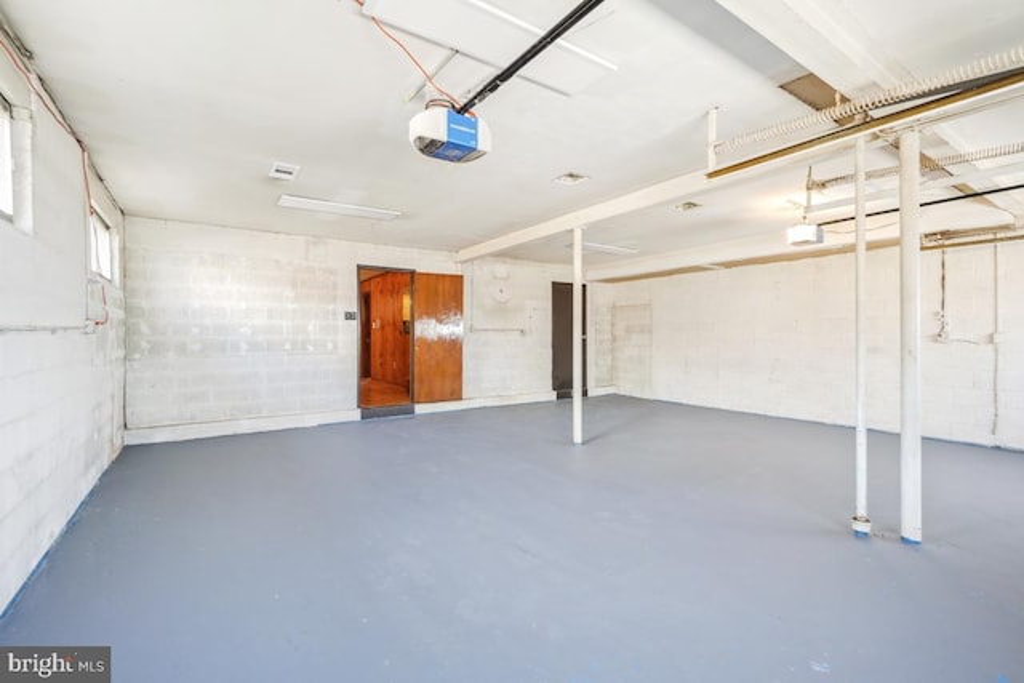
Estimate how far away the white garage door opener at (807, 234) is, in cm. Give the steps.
Opposite edges: (786, 236), (823, 232)
Real size ≈ 31.2 cm
Apparent size = √((823 − 786)² + (236 − 232)²) = 37 px
Focal length ≈ 460 px
Depth = focal length × real size / apparent size = 460 × 31.2 / 37 = 387.9 cm
